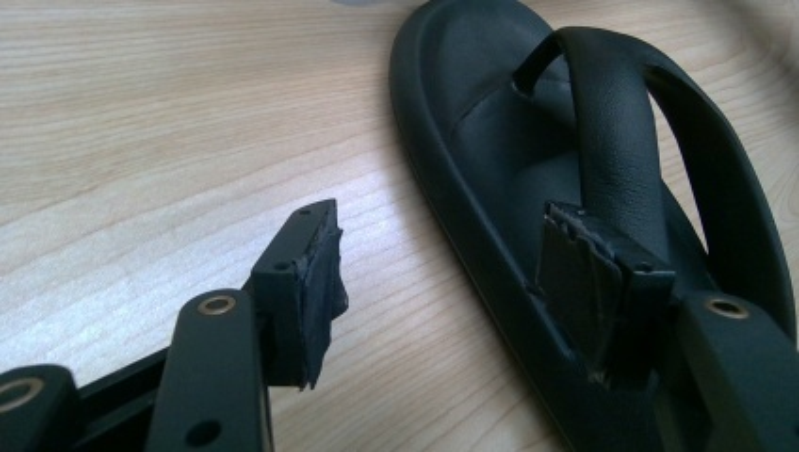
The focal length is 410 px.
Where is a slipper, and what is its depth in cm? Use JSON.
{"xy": [521, 96], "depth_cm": 18.9}
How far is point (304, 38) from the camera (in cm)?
17.8
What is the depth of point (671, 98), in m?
0.162
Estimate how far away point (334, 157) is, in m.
0.160
